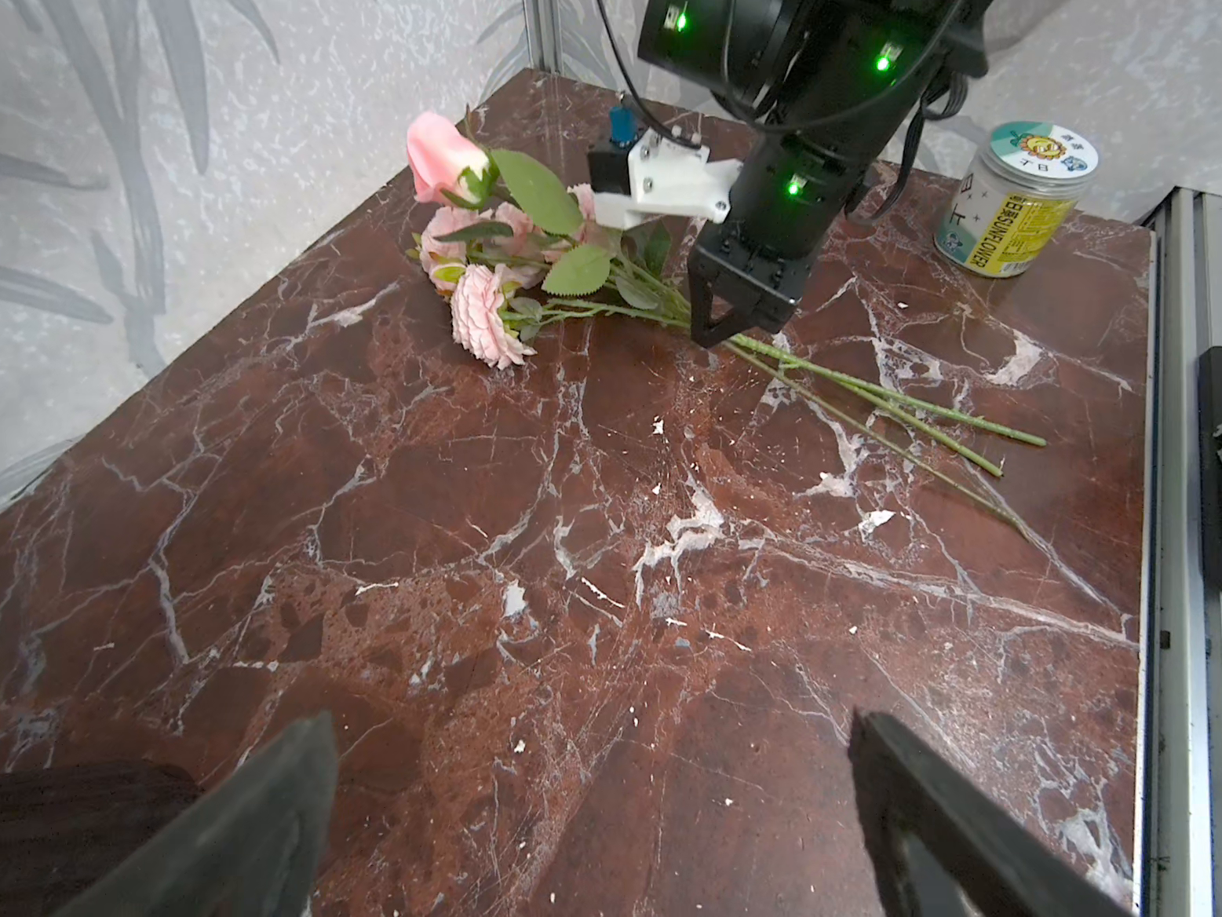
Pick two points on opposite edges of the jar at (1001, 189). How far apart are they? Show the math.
Real span: about 8.4 cm
Opposite edges: (968, 167), (1059, 227)
Apparent span = sqrt((1059 - 968)^2 + (227 - 167)^2) = 109 px
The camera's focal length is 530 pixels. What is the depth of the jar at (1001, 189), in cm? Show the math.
Depth = focal length * real span / apparent span = 530 * 8.4 / 109 = 40.8 cm
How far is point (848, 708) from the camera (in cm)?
29.7
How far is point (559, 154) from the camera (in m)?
0.594
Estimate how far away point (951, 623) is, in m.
0.318
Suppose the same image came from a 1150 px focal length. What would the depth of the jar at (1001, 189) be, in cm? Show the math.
Depth = focal length * real span / apparent span = 1150 * 8.4 / 109 = 88.6 cm
